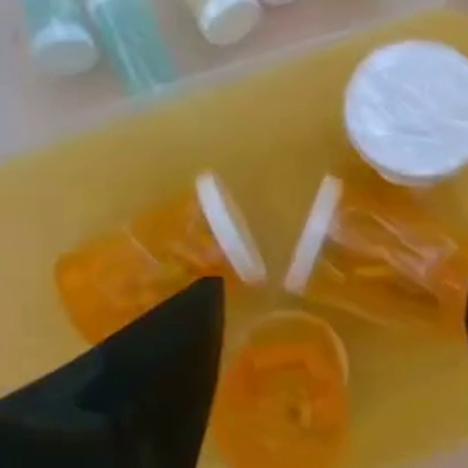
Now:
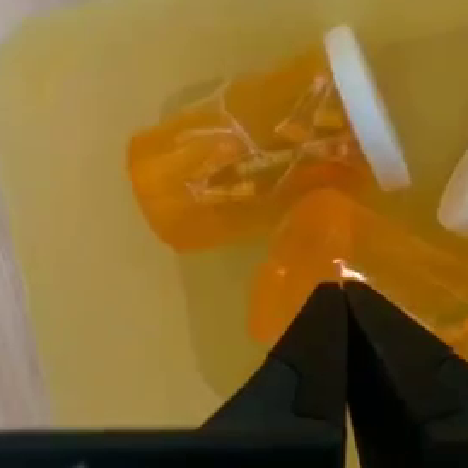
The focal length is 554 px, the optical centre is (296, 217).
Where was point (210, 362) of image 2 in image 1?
hidden
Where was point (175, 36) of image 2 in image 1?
[91, 192]
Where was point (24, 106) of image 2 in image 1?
out of view
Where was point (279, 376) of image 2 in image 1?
on the gripper
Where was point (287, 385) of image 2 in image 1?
on the gripper
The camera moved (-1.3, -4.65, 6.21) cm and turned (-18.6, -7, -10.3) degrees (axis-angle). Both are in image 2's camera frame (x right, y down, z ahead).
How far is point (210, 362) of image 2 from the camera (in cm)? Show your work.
Match in image 1: hidden, so can't triangulate
Estimated depth ≈ 18.5 cm
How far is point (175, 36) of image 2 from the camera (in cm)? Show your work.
Match in image 1: (91, 192)
Lens distortion: small
With the camera's turn undone = (91, 192) rotated by (18.6, 7, 10.3) degrees = (177, -25)
Shift in y = -25 - 36 = -61 px
Pixels from centre = -25 - 217 = -242 px
Depth = (focal length × move down - pixels from centre × move ahead) / shift = (554 × (-4.65) - (-242) × 6.21) / (-61) = (-2576.1 - (-1502.82)) / (-61) = -1073.28 / (-61) = 17.6 cm
